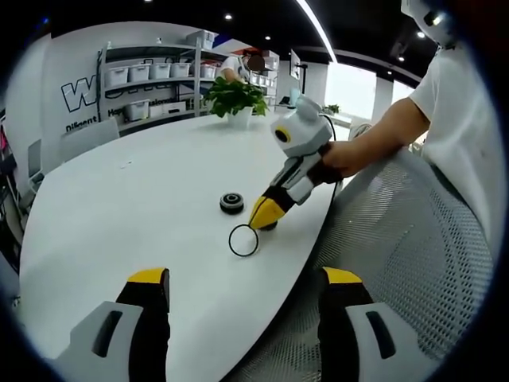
Range to the potted plant?
(A) 8 in (B) 15 in (C) 31 in
Answer: C
width check, the wheel vs 1 in: is it wider
(A) No (B) Yes
Answer: B
